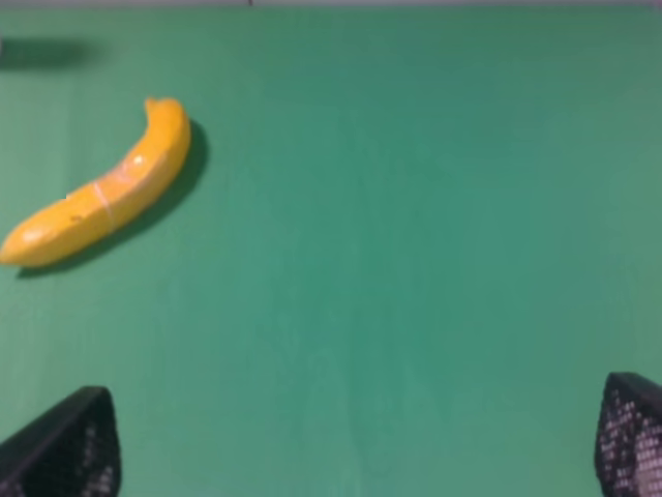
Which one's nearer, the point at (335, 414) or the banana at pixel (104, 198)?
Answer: point at (335, 414)
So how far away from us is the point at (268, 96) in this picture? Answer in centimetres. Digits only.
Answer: 59.3
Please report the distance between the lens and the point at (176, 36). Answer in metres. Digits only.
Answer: 0.652
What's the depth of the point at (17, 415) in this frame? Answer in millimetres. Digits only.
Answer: 390
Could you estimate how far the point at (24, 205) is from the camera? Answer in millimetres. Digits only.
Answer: 497
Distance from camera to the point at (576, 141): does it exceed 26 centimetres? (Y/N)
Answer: Y
